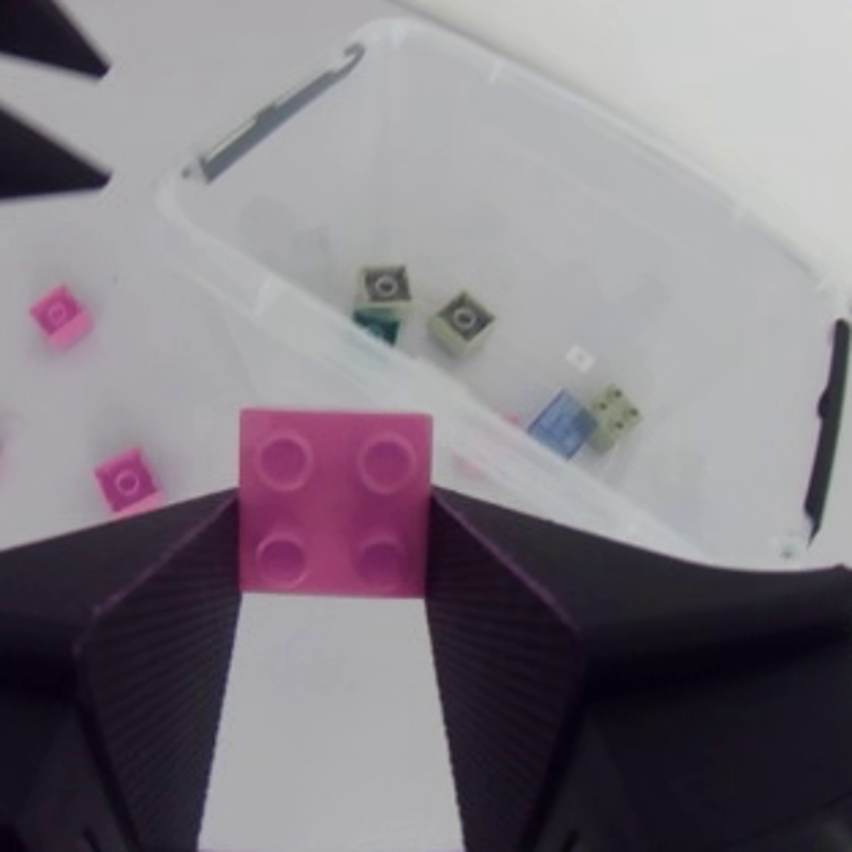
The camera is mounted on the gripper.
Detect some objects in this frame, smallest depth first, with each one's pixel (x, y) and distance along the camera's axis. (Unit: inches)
blue toy brick: [564, 426], 14.2 in
olive green toy brick: [613, 412], 14.2 in
clear plastic bin: [447, 230], 14.8 in
olive green toy brick: [464, 322], 15.5 in
olive green toy brick: [387, 289], 15.7 in

